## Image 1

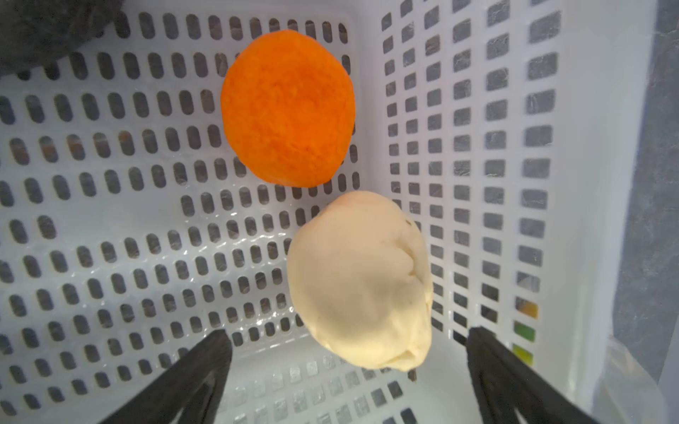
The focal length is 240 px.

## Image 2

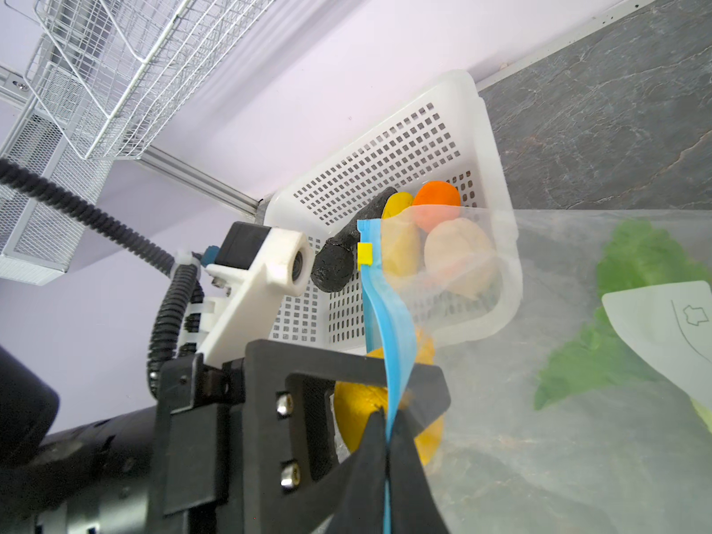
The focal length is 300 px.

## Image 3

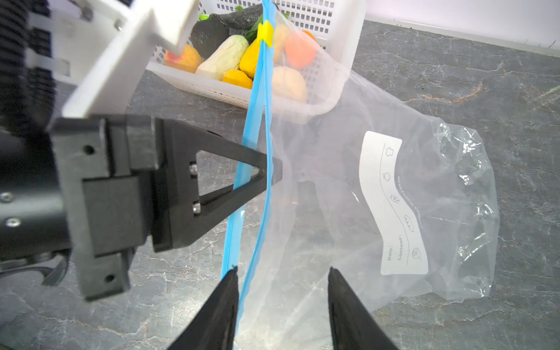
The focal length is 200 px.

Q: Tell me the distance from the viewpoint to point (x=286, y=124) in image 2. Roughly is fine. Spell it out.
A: Fifty-six centimetres
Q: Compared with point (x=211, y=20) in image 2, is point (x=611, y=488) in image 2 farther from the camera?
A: Nope
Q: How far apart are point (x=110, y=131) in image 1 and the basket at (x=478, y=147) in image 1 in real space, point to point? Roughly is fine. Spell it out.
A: Sixteen centimetres
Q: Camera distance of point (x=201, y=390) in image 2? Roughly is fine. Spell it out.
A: Twelve centimetres
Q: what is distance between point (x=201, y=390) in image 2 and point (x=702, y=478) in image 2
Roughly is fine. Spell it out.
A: Thirty-one centimetres
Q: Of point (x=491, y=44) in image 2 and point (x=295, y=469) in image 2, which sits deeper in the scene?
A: Point (x=491, y=44) in image 2
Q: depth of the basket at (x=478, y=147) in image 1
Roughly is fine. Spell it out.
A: Nine centimetres
